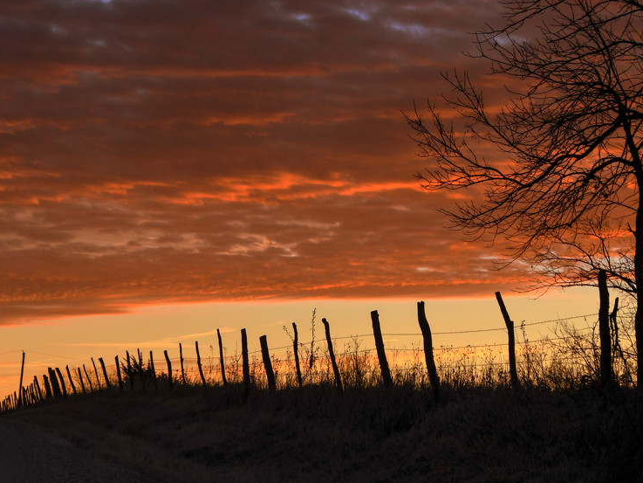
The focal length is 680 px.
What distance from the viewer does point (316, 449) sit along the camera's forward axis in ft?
47.5

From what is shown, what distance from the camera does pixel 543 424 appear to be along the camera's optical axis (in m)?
11.1

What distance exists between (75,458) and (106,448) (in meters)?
1.63

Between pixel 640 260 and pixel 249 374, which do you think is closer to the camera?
pixel 640 260

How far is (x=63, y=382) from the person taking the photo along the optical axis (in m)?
50.5

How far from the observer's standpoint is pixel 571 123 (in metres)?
11.6

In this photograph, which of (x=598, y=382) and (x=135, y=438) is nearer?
(x=598, y=382)

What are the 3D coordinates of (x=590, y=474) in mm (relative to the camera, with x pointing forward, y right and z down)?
(9330, 3683, 3196)

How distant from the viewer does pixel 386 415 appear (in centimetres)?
1478

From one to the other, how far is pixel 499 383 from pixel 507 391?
78cm

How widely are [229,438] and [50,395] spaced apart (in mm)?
44764

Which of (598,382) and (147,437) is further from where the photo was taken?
(147,437)

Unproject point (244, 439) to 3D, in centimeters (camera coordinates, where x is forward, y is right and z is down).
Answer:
(1678, -190, 490)

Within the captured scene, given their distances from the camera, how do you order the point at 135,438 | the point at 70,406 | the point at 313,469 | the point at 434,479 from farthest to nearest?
the point at 70,406
the point at 135,438
the point at 313,469
the point at 434,479

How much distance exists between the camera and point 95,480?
11838 mm

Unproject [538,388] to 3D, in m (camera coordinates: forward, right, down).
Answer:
(13.03, 4.16, 2.81)

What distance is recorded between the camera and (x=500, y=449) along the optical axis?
36.8 ft

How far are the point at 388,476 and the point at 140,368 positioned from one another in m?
26.9

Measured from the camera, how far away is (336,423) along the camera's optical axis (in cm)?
1563

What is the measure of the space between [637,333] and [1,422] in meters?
21.8

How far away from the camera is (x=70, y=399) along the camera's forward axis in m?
42.2

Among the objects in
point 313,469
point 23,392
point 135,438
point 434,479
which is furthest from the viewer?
point 23,392

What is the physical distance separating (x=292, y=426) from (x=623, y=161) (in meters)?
9.48
